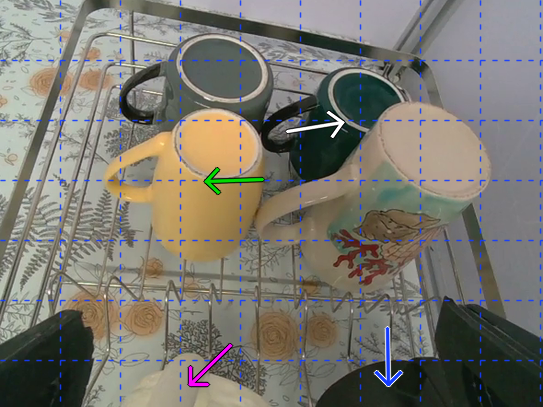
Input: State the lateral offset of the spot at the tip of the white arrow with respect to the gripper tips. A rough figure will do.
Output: Right by 5 cm
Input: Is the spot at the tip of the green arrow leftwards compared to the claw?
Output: Yes
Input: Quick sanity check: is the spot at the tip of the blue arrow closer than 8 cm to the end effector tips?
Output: No
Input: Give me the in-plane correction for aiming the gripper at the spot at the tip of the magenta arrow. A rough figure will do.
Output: Left by 3 cm, down by 8 cm
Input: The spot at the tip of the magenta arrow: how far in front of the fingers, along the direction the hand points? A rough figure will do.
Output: About 4 cm
